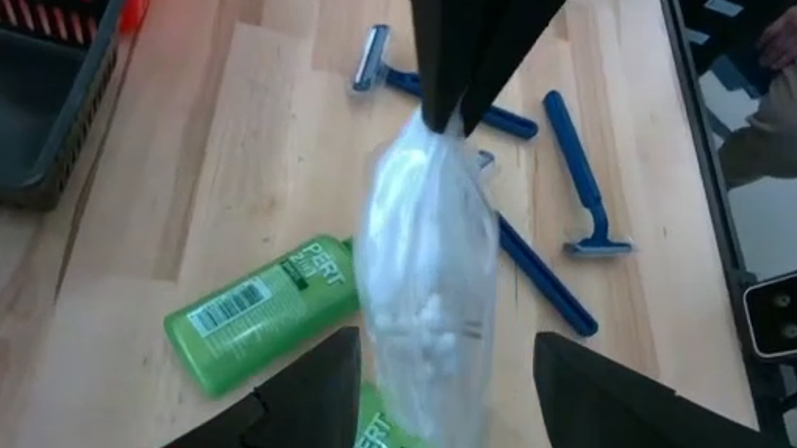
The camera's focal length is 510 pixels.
Suppose a fan blew on the black bin at pixel (8,38) from the side that faces the centre of the picture. Which way would it get pushed, left or right?
A: right B: left
-> B: left
Suppose two copies of the black bin at pixel (8,38) slid sideways at the same speed in opposite directions. Which way, right or left, is the one that exits the photo first going?
A: left B: right
-> A: left
